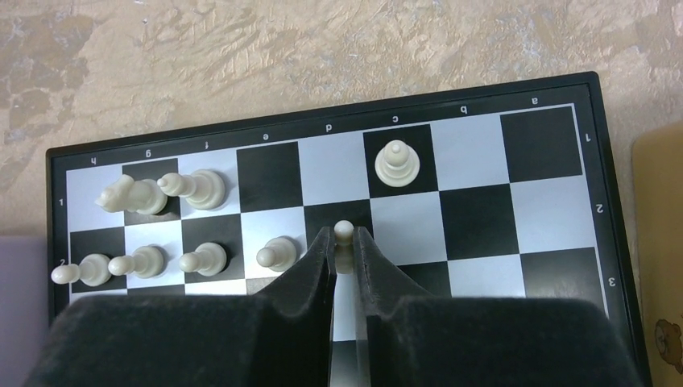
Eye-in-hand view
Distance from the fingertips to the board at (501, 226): 7.0 cm.
